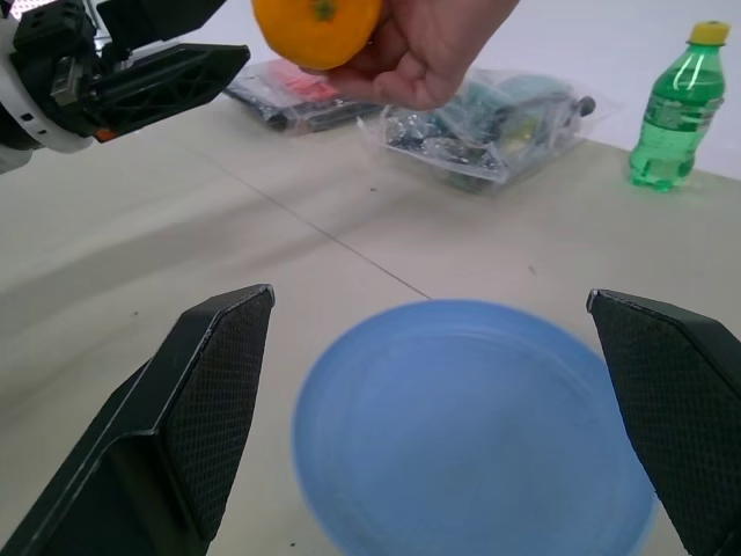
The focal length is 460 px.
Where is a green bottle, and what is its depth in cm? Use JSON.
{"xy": [673, 105], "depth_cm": 45.0}
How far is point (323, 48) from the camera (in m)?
0.24
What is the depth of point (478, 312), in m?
0.33
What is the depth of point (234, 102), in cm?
80.9
